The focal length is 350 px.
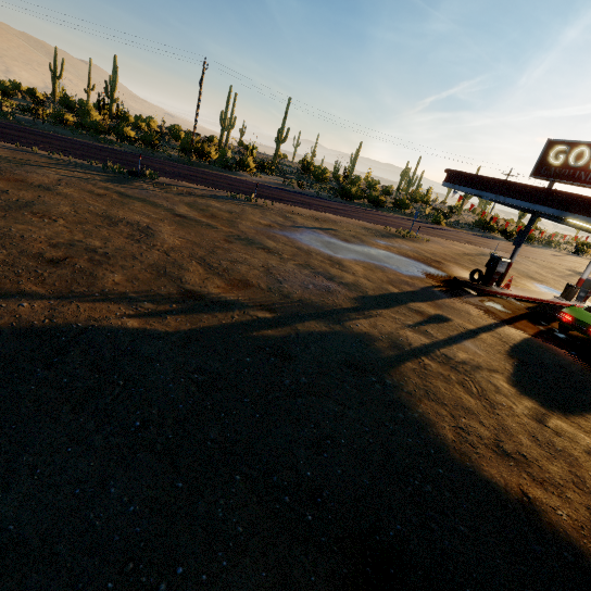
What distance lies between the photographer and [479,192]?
1481cm

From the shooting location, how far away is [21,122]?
25.5m

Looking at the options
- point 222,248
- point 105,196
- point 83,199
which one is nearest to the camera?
point 222,248

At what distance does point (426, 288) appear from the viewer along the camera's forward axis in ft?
46.7

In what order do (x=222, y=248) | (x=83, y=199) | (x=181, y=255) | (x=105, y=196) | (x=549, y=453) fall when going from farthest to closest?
(x=105, y=196)
(x=83, y=199)
(x=222, y=248)
(x=181, y=255)
(x=549, y=453)

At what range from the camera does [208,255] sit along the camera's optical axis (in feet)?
35.9

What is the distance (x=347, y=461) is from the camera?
4.87 m

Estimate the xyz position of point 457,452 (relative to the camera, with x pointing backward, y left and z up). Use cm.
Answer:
(-567, -264, -255)

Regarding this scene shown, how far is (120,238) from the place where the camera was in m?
10.3

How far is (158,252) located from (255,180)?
23822 mm

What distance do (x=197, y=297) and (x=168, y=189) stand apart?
1208 cm

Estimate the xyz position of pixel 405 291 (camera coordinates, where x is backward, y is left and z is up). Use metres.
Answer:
(-13.01, -4.13, 0.14)

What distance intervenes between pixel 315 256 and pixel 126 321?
8741mm

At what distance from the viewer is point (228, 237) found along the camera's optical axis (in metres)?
13.4

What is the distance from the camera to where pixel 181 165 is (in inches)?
1078

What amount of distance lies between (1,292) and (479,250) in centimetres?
3086

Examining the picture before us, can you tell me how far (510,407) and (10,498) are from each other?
27.3 ft

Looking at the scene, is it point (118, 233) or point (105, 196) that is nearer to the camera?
point (118, 233)

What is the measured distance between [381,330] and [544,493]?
15.3 ft

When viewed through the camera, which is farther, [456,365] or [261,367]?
[456,365]

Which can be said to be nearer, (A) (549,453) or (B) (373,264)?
(A) (549,453)

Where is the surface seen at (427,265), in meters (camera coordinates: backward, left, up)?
(-18.60, -7.07, 1.60)

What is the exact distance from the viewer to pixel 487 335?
11.0 meters
